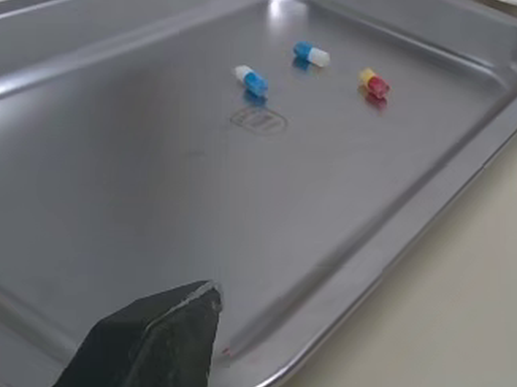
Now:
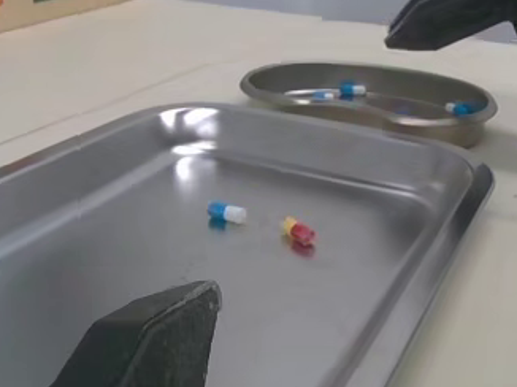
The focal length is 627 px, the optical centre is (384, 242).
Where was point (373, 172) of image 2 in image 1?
[456, 42]
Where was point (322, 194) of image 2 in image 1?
[402, 55]
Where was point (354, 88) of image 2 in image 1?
out of view
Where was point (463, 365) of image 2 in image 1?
[498, 233]
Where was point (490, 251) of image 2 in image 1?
out of view
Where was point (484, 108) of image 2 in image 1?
out of view
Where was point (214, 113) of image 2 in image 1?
out of view
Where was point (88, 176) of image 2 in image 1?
out of view
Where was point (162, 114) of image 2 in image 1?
out of view
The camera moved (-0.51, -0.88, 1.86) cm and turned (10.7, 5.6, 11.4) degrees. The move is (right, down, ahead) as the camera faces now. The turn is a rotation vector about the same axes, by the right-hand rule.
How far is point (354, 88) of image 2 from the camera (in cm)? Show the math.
Match in image 1: out of view, so can't triangulate
Estimated depth ≈ 47.6 cm
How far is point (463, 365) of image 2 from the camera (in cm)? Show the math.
Match in image 1: (498, 233)
Lens distortion: small
Corrected for the turn = (498, 233) rotated by (-10.7, -5.6, -11.4) degrees = (444, 333)
Shift in y = 333 − 365 = -32 px
Pixels from centre = 333 − 242 = 91 px
Depth = (focal length × move down − pixels from centre × move ahead) / shift = (627 × (-0.88) − 91 × 1.86) / (-32) = (-551.76 − 169.26) / (-32) = -721.02 / (-32) = 22.5 cm
